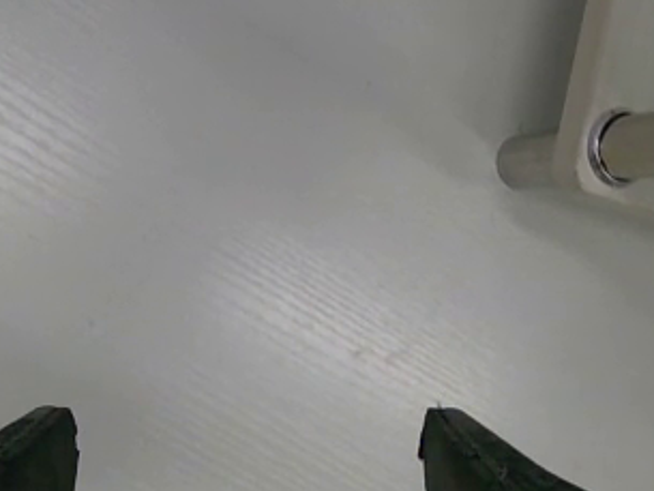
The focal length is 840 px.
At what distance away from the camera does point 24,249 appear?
0.314 m

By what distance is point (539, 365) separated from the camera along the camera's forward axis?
410 millimetres

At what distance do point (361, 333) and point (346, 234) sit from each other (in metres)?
0.044

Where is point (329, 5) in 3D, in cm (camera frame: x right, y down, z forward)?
(0.0, -10.0, 36.3)

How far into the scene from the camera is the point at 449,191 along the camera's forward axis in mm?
388

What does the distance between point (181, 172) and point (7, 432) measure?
22.2 centimetres

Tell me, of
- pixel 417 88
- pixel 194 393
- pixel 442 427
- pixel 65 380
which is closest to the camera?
pixel 442 427

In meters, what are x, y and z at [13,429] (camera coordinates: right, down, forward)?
(-0.049, 0.029, 0.126)

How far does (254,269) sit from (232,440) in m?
0.073

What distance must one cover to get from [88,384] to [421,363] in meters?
0.150

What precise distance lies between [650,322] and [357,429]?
17.1cm

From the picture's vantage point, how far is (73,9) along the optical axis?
32.1 cm

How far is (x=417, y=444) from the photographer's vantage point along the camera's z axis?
0.384 m

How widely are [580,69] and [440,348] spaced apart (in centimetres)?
13.3

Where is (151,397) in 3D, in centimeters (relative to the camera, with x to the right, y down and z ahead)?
(-7.2, 6.2, 33.4)

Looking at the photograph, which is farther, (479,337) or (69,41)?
(479,337)

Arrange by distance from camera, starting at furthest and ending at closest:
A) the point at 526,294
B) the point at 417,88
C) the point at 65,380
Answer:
the point at 526,294
the point at 417,88
the point at 65,380

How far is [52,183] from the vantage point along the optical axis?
1.045 feet

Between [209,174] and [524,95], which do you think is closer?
[209,174]

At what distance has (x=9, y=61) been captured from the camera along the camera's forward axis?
312 millimetres

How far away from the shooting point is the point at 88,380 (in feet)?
1.064

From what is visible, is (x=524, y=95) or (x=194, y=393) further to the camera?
(x=524, y=95)

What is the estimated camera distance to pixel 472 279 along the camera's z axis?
39.4cm
